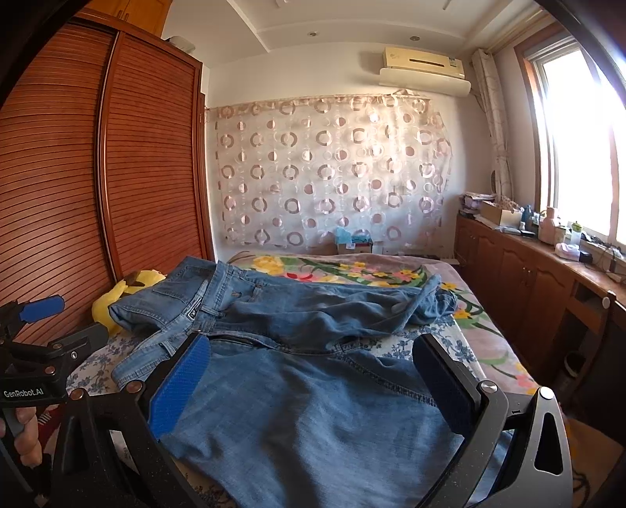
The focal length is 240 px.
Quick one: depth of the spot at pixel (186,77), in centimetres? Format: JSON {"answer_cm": 102.9}
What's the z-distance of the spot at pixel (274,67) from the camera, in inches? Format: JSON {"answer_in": 68.8}
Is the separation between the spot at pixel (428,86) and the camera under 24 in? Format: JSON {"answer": false}
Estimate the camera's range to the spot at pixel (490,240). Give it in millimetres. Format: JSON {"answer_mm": 1513}
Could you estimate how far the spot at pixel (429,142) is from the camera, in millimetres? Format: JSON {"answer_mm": 1713}
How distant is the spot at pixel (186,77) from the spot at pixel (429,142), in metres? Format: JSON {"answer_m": 1.881}
